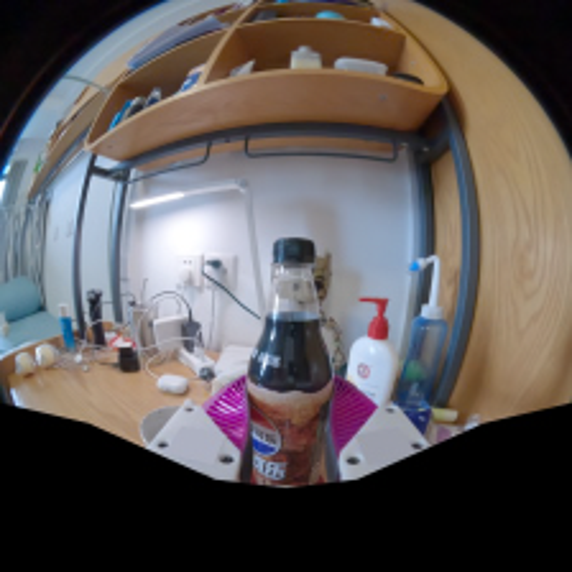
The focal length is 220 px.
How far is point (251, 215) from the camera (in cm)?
44.4
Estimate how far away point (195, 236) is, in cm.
54.3
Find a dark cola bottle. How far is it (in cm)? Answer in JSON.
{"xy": [289, 379], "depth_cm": 9.8}
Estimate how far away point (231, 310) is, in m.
0.548
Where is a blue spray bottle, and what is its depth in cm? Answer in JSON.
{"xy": [414, 389], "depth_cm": 32.4}
